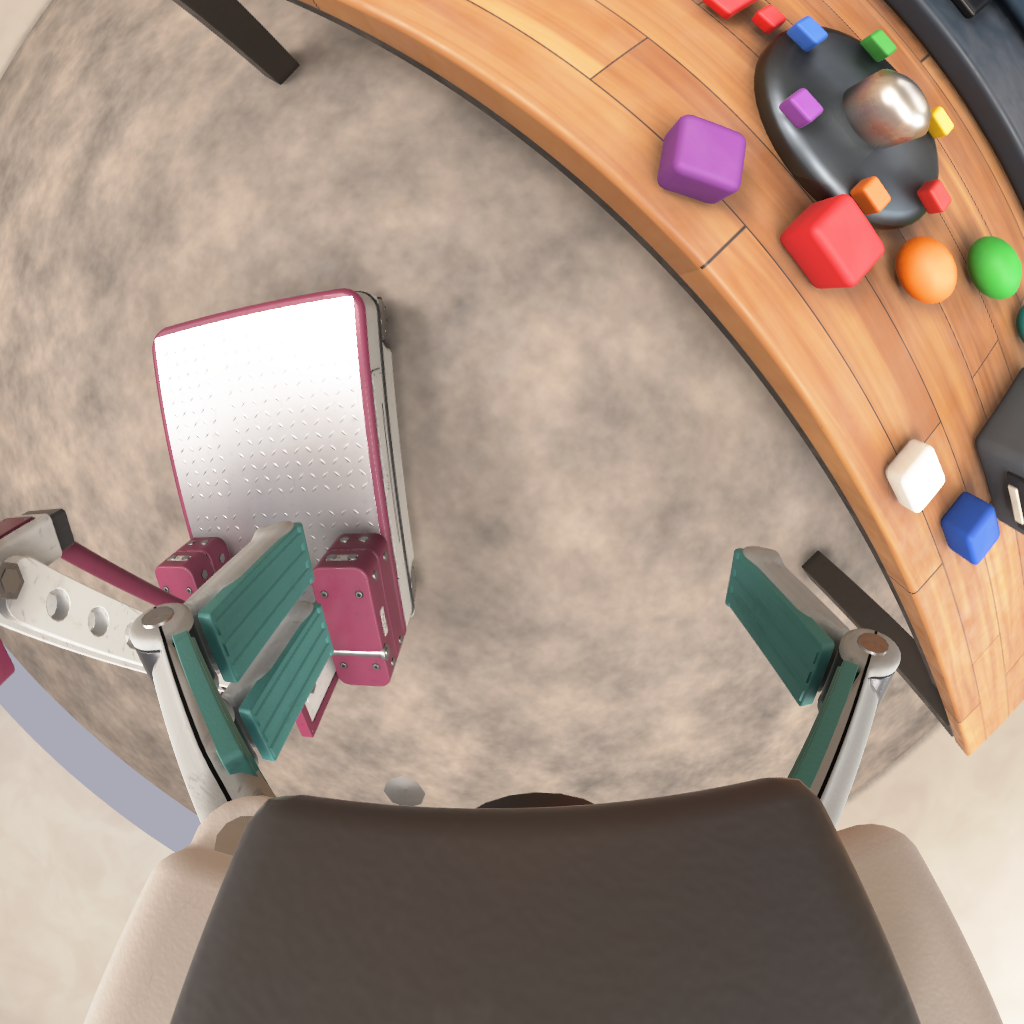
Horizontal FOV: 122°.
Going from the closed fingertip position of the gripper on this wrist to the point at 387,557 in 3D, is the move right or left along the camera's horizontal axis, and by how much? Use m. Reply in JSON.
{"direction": "left", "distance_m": 0.263}

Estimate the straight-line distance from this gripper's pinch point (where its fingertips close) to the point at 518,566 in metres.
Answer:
1.150

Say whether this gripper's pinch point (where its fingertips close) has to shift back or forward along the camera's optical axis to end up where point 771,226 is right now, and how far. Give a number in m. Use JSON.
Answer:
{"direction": "forward", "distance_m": 0.157}

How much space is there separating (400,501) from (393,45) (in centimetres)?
92.9

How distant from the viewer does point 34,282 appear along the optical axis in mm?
914

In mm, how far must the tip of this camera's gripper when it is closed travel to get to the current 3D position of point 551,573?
1165

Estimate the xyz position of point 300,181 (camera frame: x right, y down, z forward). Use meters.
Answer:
(-0.517, -0.808, 0.899)

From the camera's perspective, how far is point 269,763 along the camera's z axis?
164.4 centimetres

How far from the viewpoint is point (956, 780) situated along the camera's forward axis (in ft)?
4.430

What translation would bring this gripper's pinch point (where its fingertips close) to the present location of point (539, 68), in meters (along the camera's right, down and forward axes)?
(0.017, -0.349, 0.116)

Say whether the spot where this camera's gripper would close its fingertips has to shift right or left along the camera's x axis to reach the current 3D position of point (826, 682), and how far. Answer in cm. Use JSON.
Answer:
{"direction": "right", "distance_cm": 6.7}

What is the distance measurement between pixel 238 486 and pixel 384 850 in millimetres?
1102

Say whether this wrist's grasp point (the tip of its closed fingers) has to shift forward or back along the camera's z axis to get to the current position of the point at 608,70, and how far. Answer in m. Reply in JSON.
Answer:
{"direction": "forward", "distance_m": 0.114}

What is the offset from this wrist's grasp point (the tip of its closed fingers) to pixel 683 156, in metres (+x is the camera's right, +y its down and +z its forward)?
(0.106, -0.247, 0.102)

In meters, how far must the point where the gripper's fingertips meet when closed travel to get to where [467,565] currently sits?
1.157

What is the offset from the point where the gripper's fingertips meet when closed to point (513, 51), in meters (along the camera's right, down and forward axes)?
(-0.002, -0.365, 0.109)

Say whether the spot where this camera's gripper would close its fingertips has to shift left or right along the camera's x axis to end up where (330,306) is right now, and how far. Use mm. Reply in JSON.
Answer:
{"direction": "left", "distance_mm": 347}

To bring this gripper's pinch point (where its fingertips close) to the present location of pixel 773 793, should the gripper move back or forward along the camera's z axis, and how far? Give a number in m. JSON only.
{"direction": "back", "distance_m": 0.112}

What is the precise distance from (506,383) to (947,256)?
943 mm

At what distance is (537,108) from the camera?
0.857 ft
